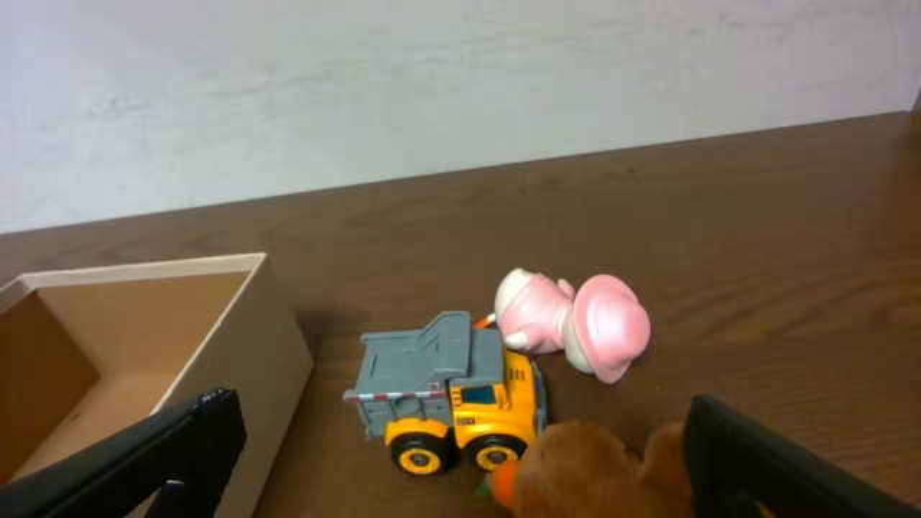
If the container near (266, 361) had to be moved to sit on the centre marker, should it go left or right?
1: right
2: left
1
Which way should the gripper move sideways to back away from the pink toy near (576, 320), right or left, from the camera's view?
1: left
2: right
1
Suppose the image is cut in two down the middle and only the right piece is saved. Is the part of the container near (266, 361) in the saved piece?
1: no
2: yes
1
